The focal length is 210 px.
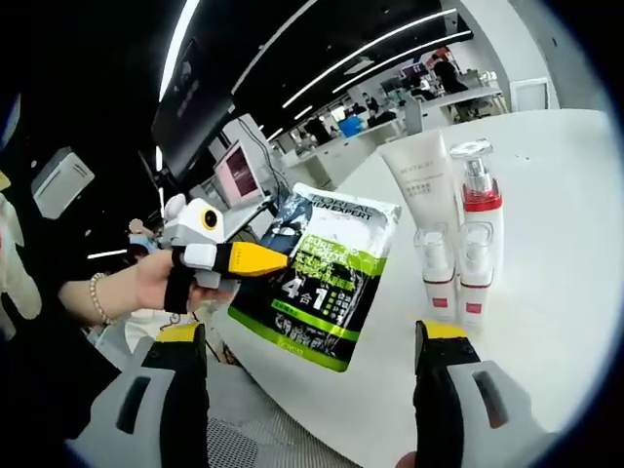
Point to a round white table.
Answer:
(570,283)

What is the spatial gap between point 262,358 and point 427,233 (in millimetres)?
297

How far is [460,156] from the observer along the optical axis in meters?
0.119

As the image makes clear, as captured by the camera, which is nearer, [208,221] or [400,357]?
[400,357]

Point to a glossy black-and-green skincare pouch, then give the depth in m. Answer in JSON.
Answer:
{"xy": [317, 273], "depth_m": 0.157}

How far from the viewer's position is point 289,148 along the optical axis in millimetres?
5214

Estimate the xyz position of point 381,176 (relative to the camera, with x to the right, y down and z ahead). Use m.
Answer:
(0.255, -0.201, 0.673)

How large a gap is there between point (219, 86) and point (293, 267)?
59.8 centimetres

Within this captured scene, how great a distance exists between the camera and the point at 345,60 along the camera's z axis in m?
3.553

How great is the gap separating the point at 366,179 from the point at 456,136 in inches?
17.04

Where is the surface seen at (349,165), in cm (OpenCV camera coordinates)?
(56.2, -95.8, 271.2)

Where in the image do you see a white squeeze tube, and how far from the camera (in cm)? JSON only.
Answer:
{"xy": [421, 180], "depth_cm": 15.5}

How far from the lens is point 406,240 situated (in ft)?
1.106

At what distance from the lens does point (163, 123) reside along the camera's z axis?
0.657 meters

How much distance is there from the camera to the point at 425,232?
0.145m

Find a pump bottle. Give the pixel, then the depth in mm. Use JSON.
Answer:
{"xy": [478, 190], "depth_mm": 119}

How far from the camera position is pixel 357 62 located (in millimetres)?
3948

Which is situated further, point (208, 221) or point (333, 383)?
point (208, 221)

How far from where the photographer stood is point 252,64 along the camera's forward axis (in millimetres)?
2385

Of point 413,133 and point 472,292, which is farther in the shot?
point 413,133

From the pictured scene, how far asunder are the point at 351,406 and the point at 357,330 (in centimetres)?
11.5
